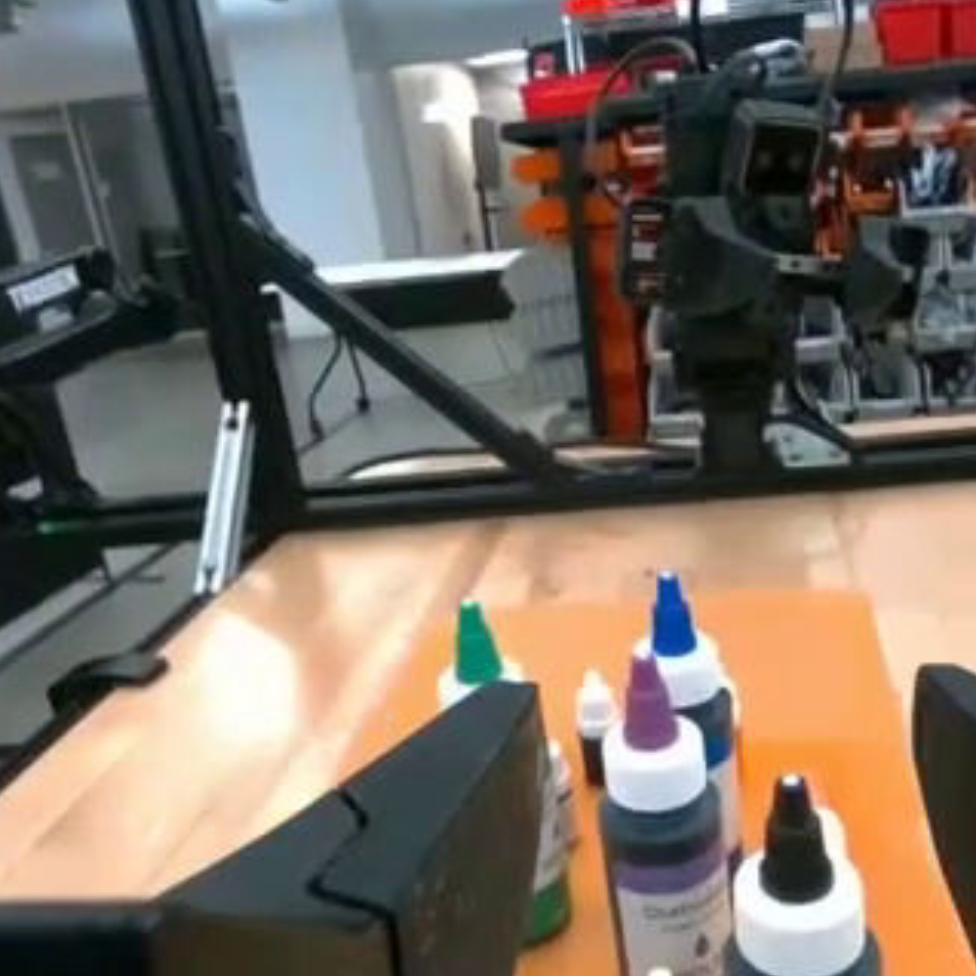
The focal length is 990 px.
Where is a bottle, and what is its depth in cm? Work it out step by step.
Location: (805, 962)
Opposite edges: (733, 932), (862, 927)
Apparent span = sqrt((862 - 733)^2 + (932 - 927)^2) = 129 px
True span ≈ 2.8 cm
Distance = focal length * true span / apparent span = 990 * 2.8 / 129 = 21.5 cm
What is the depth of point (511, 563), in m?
0.681
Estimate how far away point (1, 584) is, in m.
2.778
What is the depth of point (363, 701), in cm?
51.6
